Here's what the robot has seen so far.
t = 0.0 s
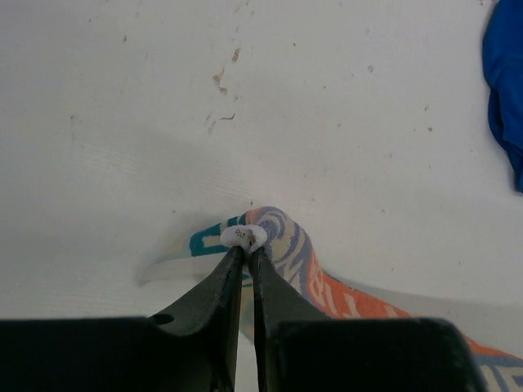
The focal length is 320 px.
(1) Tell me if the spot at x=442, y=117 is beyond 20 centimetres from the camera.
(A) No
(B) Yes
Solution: B
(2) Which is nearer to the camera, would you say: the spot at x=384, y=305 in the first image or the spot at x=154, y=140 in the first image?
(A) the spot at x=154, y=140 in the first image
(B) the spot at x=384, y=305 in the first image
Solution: A
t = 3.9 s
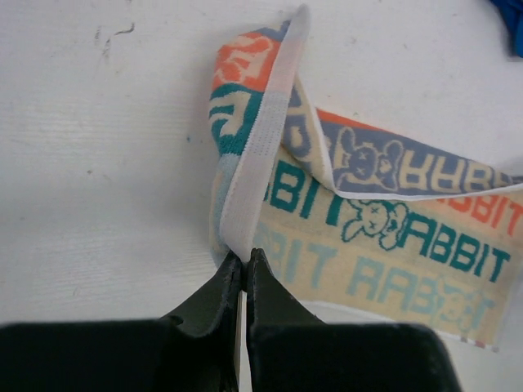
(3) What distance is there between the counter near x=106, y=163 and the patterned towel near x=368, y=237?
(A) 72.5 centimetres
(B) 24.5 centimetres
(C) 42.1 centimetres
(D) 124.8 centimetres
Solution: B
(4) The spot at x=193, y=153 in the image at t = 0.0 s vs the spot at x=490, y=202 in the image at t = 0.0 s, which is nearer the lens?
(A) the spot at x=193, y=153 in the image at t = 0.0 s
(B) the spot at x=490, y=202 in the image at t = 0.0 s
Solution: A
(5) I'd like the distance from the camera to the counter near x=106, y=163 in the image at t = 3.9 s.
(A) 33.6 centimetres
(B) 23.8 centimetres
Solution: B
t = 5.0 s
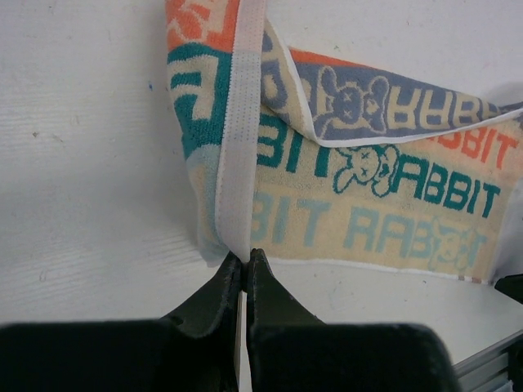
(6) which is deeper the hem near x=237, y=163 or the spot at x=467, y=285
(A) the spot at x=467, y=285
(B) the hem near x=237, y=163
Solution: A
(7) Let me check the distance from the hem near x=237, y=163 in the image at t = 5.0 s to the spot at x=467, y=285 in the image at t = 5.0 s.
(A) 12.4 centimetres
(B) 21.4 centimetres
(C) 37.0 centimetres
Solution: C
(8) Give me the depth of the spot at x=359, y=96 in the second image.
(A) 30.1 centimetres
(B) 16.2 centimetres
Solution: A
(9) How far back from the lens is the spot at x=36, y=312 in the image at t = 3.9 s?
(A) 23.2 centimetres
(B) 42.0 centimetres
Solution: A
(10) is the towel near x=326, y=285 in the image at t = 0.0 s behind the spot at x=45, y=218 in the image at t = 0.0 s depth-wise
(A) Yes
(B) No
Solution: A
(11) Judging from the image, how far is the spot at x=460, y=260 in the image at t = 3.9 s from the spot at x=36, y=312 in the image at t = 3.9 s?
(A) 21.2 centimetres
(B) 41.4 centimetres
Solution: B
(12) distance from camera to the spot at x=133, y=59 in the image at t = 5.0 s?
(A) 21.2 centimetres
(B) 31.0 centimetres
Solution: A
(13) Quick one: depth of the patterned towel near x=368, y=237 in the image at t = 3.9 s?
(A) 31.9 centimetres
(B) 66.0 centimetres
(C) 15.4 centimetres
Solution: A
